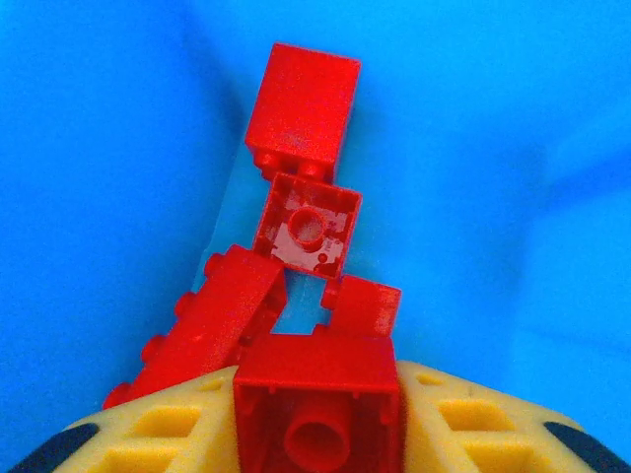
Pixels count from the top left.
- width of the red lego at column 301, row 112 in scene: 1.3 inches
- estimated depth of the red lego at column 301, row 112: 5.1 inches
